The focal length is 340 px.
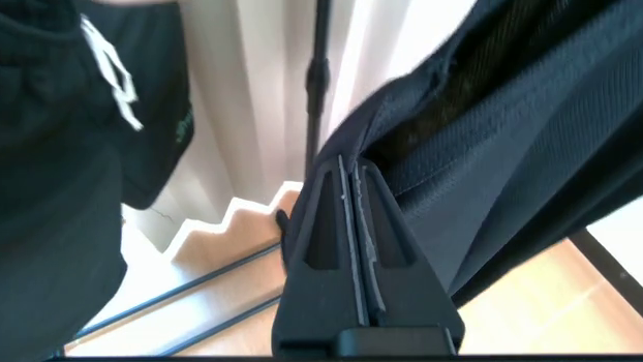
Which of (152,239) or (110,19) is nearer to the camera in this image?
(110,19)

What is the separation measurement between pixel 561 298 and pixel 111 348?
1.468 meters

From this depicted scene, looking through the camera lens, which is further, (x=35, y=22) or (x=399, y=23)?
(x=399, y=23)

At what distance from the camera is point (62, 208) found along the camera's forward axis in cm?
35.0

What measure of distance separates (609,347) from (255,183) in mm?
1264

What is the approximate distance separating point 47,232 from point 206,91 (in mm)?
443

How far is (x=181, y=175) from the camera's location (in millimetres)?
914

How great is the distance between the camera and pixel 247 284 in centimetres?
110.2

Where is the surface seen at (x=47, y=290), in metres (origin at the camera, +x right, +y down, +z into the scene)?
(-0.296, 0.118, 0.357)

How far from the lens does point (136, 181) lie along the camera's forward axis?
494mm

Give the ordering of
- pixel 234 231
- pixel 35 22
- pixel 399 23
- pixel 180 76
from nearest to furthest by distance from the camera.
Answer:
pixel 35 22
pixel 180 76
pixel 399 23
pixel 234 231

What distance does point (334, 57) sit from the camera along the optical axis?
776mm

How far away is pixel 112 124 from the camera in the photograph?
1.266ft

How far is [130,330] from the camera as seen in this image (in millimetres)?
1010

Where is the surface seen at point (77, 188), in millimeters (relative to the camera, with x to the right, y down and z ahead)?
(-267, 8, 363)

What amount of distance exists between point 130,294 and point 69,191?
865 millimetres

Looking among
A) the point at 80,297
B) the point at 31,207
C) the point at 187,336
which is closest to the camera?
the point at 31,207

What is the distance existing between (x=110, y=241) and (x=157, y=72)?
22.9 centimetres

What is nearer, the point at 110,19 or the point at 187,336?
the point at 110,19

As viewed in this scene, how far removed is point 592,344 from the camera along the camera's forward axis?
106.6cm

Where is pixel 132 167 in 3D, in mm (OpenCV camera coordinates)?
(-263, -20, 465)

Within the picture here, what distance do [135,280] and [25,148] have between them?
971 mm

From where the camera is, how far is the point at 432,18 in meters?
0.771
